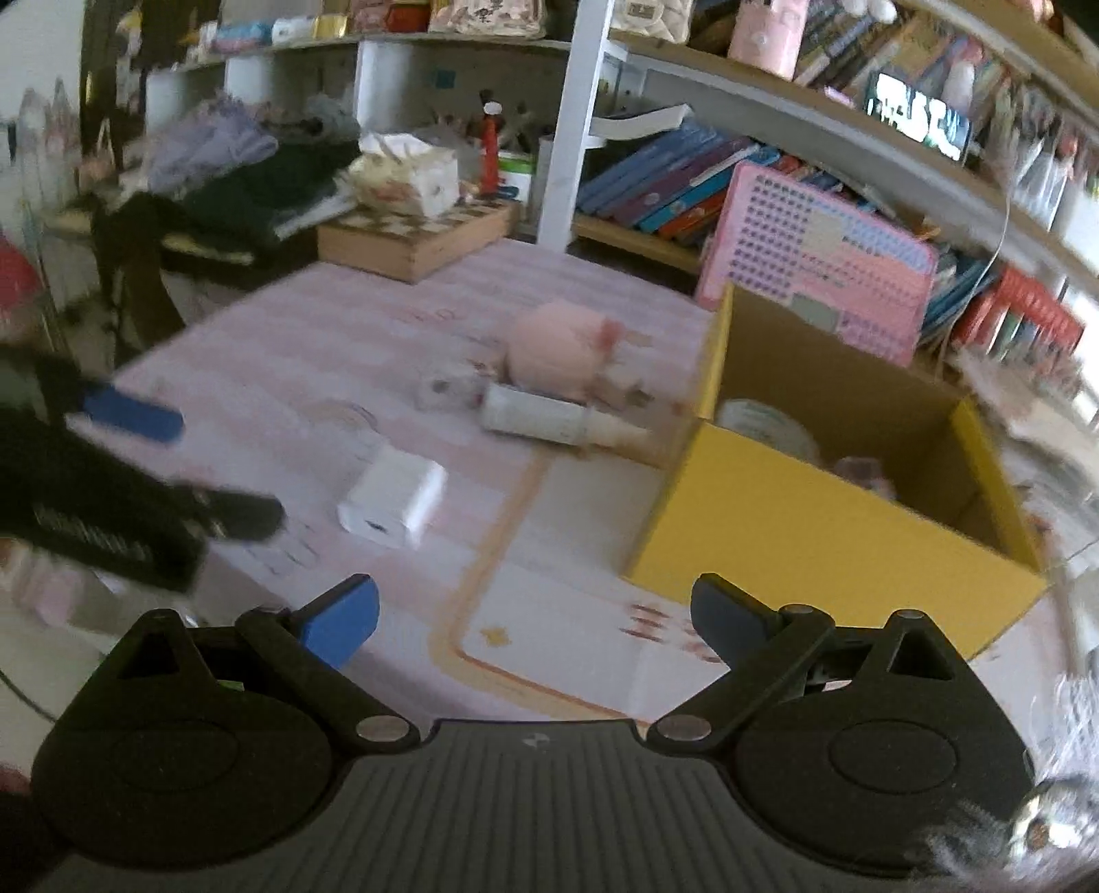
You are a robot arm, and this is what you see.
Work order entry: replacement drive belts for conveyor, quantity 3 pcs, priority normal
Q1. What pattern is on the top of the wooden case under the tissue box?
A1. It has a checkered pattern of light and dark squares.

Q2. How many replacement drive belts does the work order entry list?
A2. The entry lists 3 pcs of replacement drive belts.

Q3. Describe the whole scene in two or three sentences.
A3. A black gripper reaches over a table with a pale striped covering that holds an open yellow box, a white tube, a small white block and a soft pink object. Behind them stand shelves filled with books and assorted items, with a pink panel covered in small marks leaning in front. On the left, a tissue box rests on a wooden case, and clothes are piled nearby.

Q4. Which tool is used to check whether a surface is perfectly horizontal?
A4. A spirit level

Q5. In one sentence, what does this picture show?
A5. It shows a gripper's view of a cluttered table with an open yellow box and small items on it, in front of shelves full of books.

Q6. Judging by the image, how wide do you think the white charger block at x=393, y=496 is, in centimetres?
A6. 4.7 centimeters

